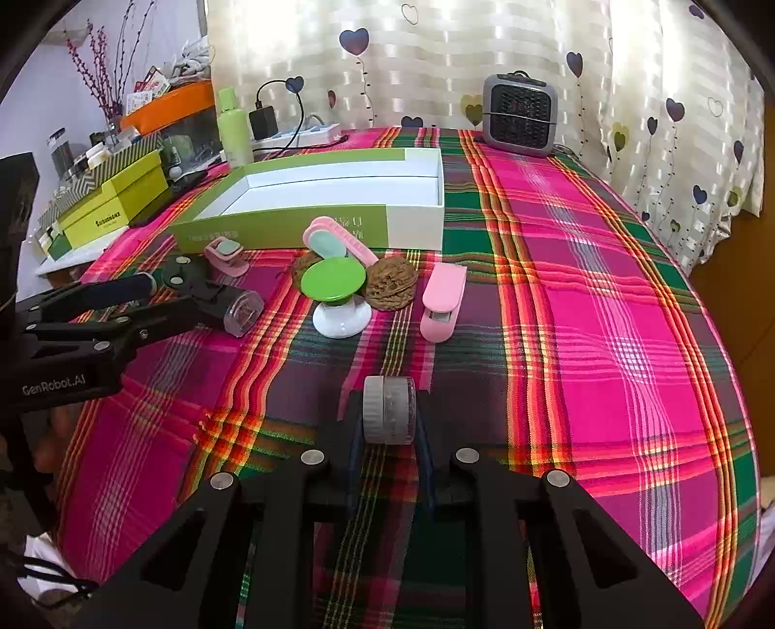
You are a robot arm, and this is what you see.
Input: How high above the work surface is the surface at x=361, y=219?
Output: Around 25 millimeters
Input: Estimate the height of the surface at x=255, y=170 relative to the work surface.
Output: Around 27 millimeters
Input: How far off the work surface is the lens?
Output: Around 121 millimeters
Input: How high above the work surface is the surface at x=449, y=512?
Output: Around 40 millimeters
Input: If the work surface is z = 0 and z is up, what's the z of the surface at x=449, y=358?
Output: Around 0 millimeters
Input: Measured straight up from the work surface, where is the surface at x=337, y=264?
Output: Around 29 millimeters
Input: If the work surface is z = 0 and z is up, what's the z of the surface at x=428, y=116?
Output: Around 21 millimeters
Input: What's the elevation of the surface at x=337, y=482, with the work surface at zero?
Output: Around 42 millimeters
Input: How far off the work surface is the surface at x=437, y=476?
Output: Around 40 millimeters
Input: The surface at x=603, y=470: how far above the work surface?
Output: Around 0 millimeters
